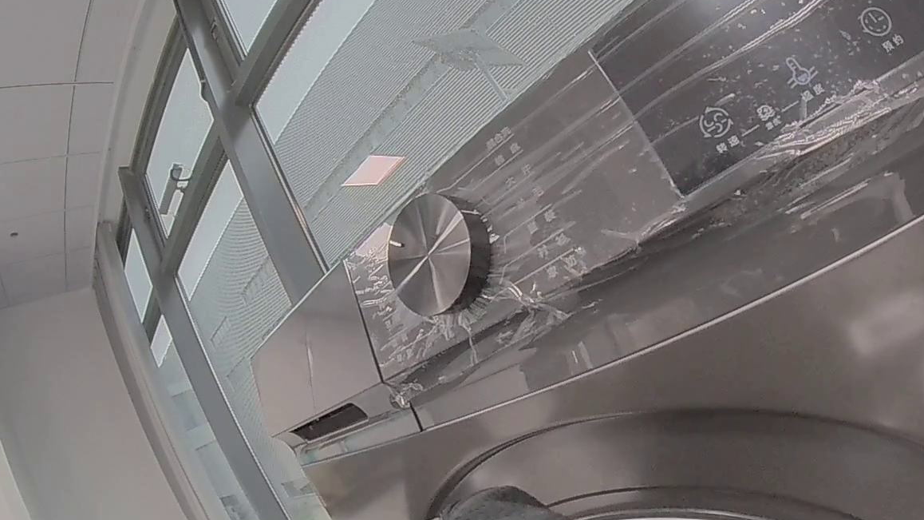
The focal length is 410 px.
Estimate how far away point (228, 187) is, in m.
1.771
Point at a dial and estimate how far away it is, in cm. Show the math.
Position in the image: (434, 252)
Endpoints: (440, 192), (440, 315)
Size in pixels = 315 - 192 = 123 px
Actual size: about 6.0 cm
Depth = focal length * actual size / size in pixels = 410 * 6.0 / 123 = 20.0 cm
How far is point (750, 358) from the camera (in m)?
0.137
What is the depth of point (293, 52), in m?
1.344
